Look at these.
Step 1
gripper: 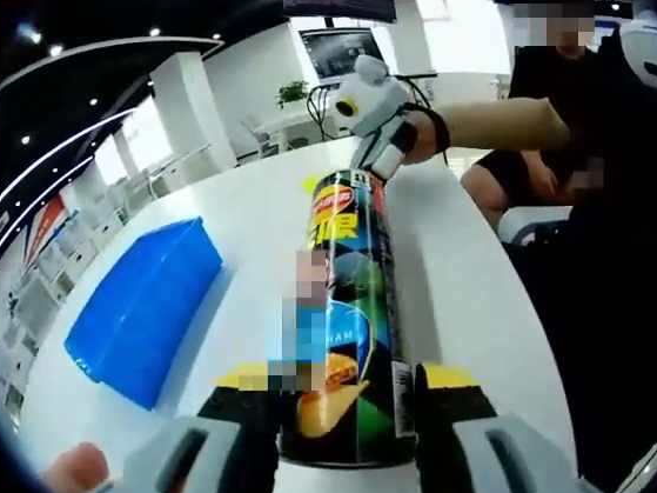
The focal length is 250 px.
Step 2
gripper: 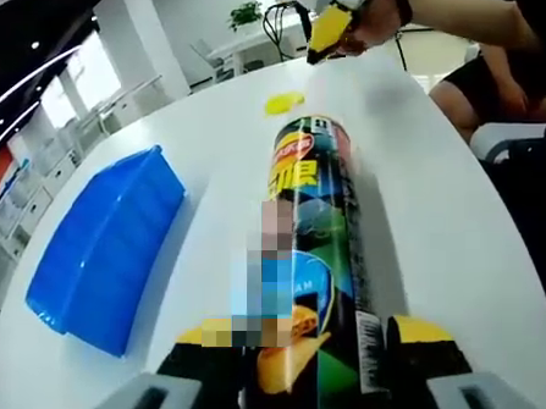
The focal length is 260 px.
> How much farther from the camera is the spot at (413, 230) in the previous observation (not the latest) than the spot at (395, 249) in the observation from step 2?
3.8 inches.
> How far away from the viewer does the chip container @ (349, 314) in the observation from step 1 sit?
About 4.2 inches.
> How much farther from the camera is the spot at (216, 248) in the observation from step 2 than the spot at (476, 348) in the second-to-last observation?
3.8 inches.
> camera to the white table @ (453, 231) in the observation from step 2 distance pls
About 6.0 inches.
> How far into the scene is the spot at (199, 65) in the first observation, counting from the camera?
About 124.1 inches.
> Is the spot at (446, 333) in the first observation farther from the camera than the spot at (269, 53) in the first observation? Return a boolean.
False
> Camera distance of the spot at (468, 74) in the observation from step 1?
About 114.8 inches.
